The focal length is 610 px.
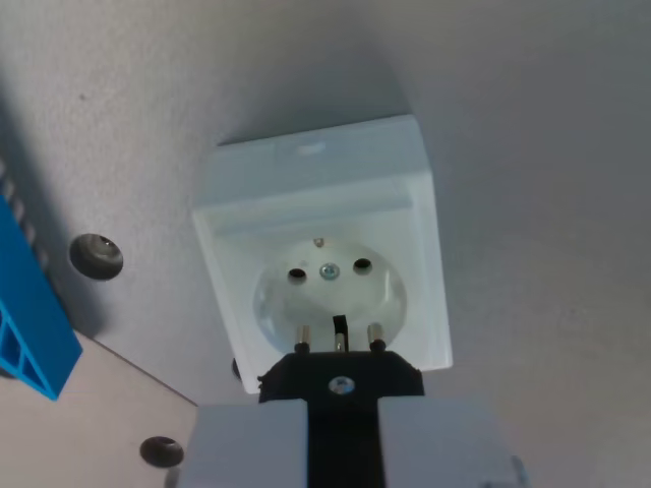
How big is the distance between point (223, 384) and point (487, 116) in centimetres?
13.5

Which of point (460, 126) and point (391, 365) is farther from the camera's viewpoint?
point (460, 126)

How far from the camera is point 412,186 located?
0.497 feet

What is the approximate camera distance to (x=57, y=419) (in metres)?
0.247

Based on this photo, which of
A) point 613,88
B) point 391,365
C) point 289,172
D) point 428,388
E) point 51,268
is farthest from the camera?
point 428,388

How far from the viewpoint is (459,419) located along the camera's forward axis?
108 mm

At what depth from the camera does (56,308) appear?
0.213 meters

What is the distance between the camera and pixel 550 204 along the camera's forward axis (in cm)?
20.3

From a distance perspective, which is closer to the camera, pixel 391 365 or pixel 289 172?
pixel 391 365

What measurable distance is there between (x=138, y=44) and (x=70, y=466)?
0.565ft

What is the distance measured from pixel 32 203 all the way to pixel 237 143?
0.071 metres

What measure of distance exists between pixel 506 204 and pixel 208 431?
0.131 meters

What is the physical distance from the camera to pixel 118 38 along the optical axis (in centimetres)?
18.3

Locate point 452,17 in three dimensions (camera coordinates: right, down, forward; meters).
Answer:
(0.034, -0.063, 0.178)

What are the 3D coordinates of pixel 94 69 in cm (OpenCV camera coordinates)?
(-6.9, -5.1, 18.7)

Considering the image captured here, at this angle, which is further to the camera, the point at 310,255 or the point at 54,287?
the point at 54,287

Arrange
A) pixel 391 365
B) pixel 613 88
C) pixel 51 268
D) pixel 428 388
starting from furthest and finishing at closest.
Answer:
pixel 428 388
pixel 51 268
pixel 613 88
pixel 391 365

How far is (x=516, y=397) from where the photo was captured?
24.0 centimetres

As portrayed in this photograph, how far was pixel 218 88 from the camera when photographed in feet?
0.618

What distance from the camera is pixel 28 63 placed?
0.612 ft

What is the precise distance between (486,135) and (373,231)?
0.062 metres

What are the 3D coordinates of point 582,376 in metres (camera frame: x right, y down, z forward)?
(0.093, 0.049, 0.235)

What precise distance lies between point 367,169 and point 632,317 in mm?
124
